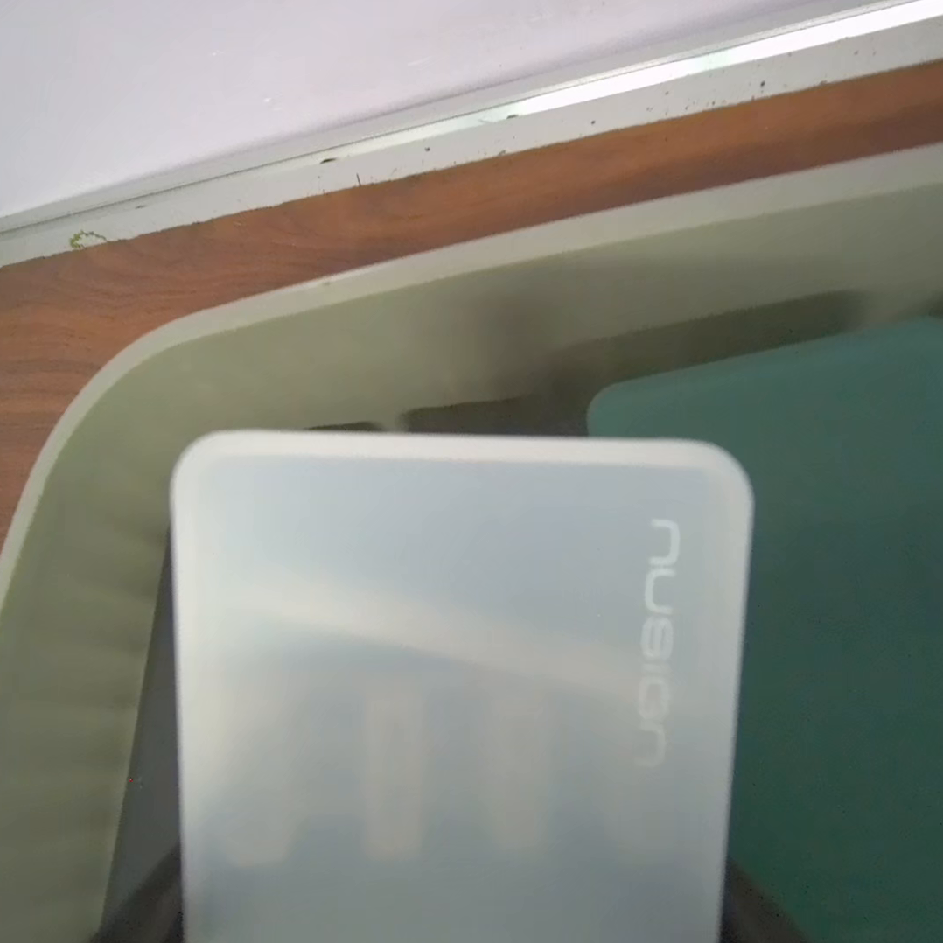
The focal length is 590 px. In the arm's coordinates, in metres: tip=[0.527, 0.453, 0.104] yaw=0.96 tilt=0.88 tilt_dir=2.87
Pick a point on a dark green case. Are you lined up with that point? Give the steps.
Dark green case: pixel (870, 636)
Where the gripper would land if lowered vertically: (462, 844)
Gap right in the image ≈ 0.076 m
Gap up in the image ≈ 0.035 m
Image right, in the arm's axes = (cos(yaw), sin(yaw)) = (cos(0.96), sin(0.96)) = (0.574, 0.819)
Image up, in the arm's axes = (-sin(yaw), cos(yaw)) = (-0.819, 0.574)
Move = gap right * image right + gap up * image up = 0.076 * (0.574, 0.819) + 0.035 * (-0.819, 0.574) = (0.015, 0.082) m
Target = tip + move = (0.527, 0.453) + (0.015, 0.082) = (0.542, 0.535) m
Length of the move = sqrt(0.015^2 + 0.082^2) = 0.083 m
Lined up (within 0.02 m)? 0.083 >= 0.02, so no
